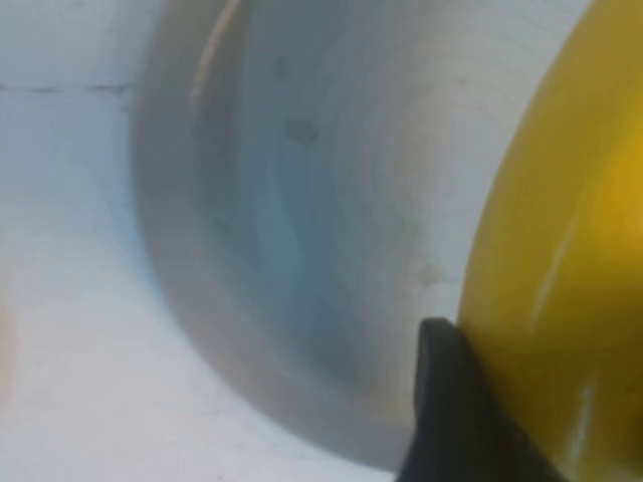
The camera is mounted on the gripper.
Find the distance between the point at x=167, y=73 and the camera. Roughly 7.4 inches.
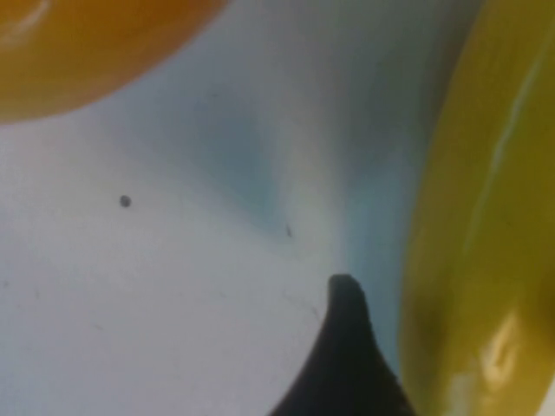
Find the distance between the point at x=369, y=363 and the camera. Roughly 3.2 inches.
